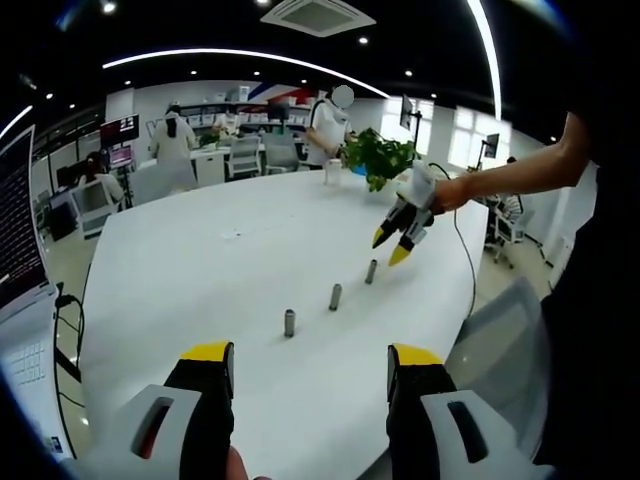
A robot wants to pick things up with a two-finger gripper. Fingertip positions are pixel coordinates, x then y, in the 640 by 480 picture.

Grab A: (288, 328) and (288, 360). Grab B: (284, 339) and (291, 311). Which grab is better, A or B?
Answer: B

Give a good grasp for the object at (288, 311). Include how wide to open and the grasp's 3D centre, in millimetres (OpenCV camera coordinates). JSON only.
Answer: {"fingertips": [[277, 318], [302, 332]], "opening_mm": 47, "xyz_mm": [-37, 115, 306]}

